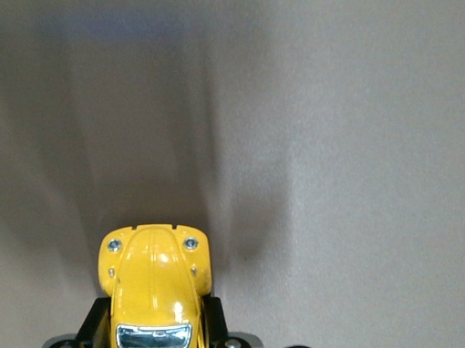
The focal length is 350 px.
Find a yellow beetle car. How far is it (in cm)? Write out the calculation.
Position in the image: (154, 266)
Edges: (110, 313), (201, 313)
Span in pixels = 201 − 110 = 91 px
True span ≈ 3.5 cm
Distance from the camera = focal length × true span / span in pixels = 350 × 3.5 / 91 = 13.5 cm
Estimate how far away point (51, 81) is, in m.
0.142
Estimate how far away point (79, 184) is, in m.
0.153
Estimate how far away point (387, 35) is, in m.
0.130
